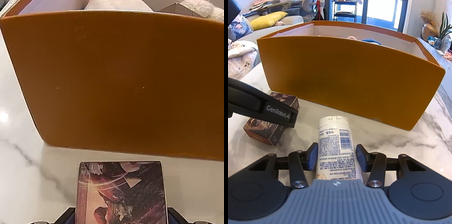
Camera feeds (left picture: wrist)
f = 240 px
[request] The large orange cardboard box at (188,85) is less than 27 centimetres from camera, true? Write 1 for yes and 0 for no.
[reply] 1
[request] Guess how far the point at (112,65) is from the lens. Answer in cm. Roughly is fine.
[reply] The z-distance from the camera to the point at (112,65) is 12 centimetres.
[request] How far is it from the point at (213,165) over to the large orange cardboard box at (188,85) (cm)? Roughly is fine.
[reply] Between the point at (213,165) and the large orange cardboard box at (188,85), the distance is 7 centimetres.
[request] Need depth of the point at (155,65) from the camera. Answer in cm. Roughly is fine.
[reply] From the viewpoint of this photo, the point at (155,65) is 11 centimetres away.
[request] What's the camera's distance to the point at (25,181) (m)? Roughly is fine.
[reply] The point at (25,181) appears at a camera distance of 0.16 metres.
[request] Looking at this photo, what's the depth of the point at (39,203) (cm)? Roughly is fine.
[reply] The distance between the lens and the point at (39,203) is 15 centimetres.
